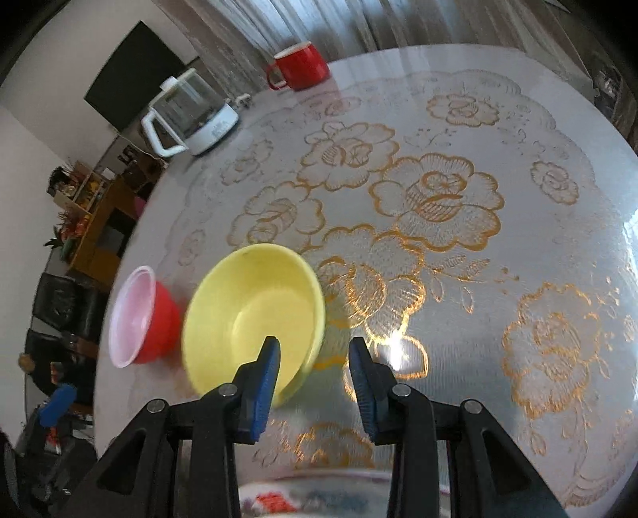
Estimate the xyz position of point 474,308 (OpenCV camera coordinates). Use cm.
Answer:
(10.2, 1.9, 13.1)

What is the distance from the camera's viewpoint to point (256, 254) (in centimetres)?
17.1

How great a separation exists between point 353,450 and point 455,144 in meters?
0.27

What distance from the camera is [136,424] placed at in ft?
0.17

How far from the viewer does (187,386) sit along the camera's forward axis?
201 mm

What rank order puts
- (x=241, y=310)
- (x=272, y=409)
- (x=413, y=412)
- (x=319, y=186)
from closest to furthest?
(x=413, y=412) < (x=272, y=409) < (x=241, y=310) < (x=319, y=186)

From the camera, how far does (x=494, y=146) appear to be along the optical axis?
163 mm

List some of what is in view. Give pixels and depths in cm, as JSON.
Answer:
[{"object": "red bowl", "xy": [140, 319], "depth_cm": 25.0}, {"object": "yellow bowl", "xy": [255, 307], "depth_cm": 19.7}]

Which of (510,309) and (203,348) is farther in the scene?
(203,348)

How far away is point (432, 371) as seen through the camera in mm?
128

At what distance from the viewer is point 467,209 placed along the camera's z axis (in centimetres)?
15.6

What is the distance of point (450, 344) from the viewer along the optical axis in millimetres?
130

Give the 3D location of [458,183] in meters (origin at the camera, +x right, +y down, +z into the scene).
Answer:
(0.121, -0.080, 0.168)

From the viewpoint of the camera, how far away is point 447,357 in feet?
0.42

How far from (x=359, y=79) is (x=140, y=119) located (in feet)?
7.08

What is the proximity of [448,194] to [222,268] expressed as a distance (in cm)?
18.9

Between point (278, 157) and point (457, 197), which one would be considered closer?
point (457, 197)

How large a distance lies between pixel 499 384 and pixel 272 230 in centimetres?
22.6
